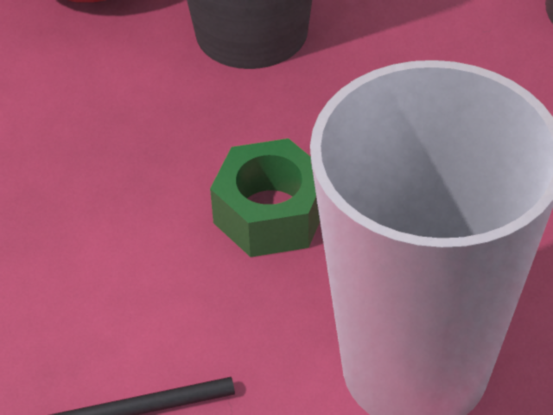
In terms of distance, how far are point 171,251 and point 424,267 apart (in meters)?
0.157

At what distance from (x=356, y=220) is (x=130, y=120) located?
0.204m

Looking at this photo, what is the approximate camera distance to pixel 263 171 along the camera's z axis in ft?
1.659

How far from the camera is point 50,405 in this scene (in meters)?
0.453

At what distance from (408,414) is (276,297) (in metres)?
0.072

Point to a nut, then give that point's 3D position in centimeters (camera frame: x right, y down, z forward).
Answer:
(262,175), at (-0.5, -1.2, 50.7)

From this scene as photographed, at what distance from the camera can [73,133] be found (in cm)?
53.7

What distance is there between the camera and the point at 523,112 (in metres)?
0.390

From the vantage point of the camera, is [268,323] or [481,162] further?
[268,323]

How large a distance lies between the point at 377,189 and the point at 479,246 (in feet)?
0.254

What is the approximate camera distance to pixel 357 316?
0.400m

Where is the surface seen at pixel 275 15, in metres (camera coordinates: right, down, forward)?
(-0.001, -0.078, 0.535)

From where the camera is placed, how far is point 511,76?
0.552 meters

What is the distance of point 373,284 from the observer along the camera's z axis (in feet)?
1.240

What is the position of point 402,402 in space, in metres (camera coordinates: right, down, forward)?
(0.041, 0.063, 0.429)

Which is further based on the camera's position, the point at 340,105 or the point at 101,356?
the point at 101,356

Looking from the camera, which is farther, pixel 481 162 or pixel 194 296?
pixel 194 296

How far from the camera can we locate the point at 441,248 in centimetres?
35.2
